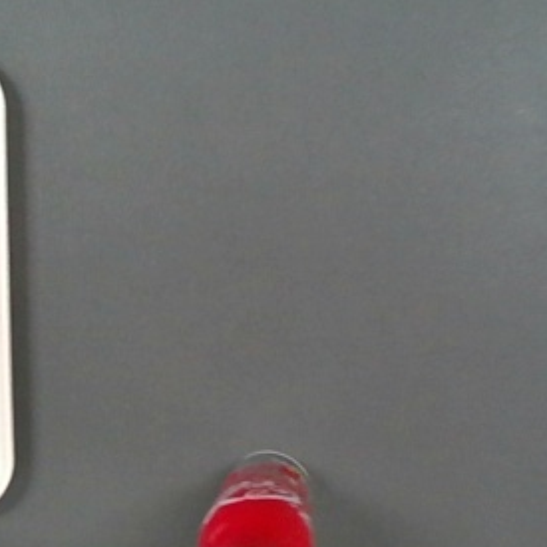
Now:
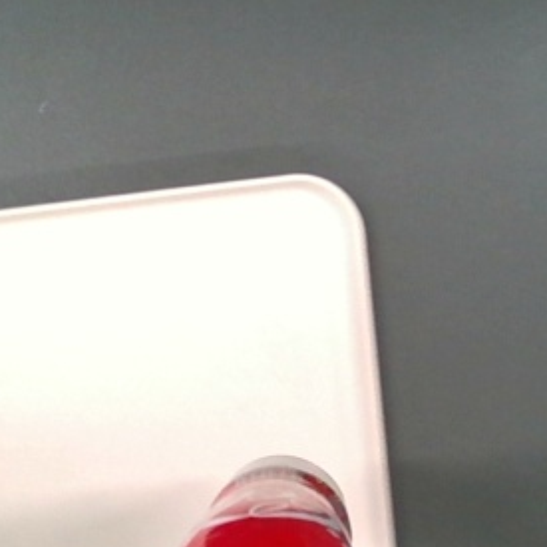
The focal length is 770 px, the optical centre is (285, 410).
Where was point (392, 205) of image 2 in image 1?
[45, 89]
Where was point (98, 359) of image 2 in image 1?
out of view
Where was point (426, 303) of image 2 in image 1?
[72, 192]
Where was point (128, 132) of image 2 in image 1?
out of view
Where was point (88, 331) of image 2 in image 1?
out of view
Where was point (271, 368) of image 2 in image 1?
out of view
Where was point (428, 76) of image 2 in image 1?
out of view
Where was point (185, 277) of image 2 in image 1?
out of view
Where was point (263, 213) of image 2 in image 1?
out of view
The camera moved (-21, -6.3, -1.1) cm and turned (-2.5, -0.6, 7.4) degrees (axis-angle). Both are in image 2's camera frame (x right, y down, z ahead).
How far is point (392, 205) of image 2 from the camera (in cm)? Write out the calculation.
Match in image 1: (45, 89)
Lens distortion: small
Without the rotation = (45, 89) rotated by (2.5, 0.6, -7.4) degrees = (7, 84)
Parallax in x = 7 - 392 = -385 px
Pixels from centre = 7 - 285 = -278 px
Depth = (focal length * move right - pixels from centre * move ahead) / parallax = (770 * (-21) - (-278) * (-1.1)) / (-385) = (-16170 - 305.8) / (-385) = -16475.8 / (-385) = 42.8 cm
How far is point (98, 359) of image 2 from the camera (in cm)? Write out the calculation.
Match in image 1: out of view, so can't triangulate
Depth ≈ 43.6 cm
